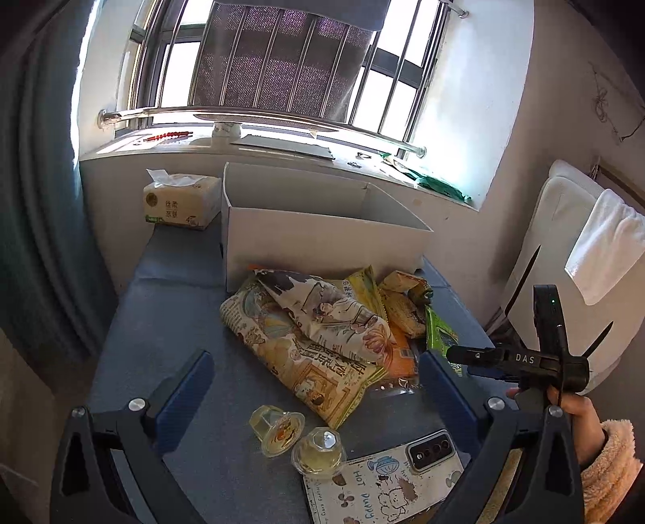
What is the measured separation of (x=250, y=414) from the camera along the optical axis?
0.20 metres

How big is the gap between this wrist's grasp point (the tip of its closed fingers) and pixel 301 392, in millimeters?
99

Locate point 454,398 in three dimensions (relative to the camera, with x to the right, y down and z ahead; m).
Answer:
(0.050, 0.043, 0.073)

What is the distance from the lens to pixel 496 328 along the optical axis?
3.919 ft

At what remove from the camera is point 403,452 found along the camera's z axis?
0.597 ft

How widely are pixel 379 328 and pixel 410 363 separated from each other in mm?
107

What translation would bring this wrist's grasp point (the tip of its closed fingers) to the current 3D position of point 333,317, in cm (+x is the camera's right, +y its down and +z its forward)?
(1.4, 0.0, 9.3)

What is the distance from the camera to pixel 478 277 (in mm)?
911

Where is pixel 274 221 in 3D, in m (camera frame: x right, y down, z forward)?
(-0.047, -0.063, 0.263)

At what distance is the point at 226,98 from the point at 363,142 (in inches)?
24.75

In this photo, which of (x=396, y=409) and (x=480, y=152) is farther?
(x=480, y=152)

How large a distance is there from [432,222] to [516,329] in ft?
1.89

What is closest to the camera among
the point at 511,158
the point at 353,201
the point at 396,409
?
the point at 396,409

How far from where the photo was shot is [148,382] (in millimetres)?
185

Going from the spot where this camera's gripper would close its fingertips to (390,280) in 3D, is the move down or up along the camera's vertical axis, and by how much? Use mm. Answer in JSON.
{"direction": "up", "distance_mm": 33}

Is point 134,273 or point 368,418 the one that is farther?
point 134,273

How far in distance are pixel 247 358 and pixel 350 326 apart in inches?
4.47

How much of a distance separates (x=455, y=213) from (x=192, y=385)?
0.80 meters

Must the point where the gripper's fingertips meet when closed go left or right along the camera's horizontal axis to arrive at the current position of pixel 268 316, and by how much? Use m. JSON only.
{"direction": "left", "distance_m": 0.048}

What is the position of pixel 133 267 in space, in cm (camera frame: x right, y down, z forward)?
(-50.8, -3.2, 54.4)

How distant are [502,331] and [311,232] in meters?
1.59

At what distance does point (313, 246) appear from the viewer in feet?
0.98

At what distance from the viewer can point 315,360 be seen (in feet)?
0.68

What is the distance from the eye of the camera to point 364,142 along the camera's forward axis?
100.4cm

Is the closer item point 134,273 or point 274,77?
point 134,273

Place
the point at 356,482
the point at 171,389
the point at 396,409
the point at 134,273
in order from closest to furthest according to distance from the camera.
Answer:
the point at 171,389 → the point at 356,482 → the point at 396,409 → the point at 134,273

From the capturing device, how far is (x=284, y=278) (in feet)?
0.80
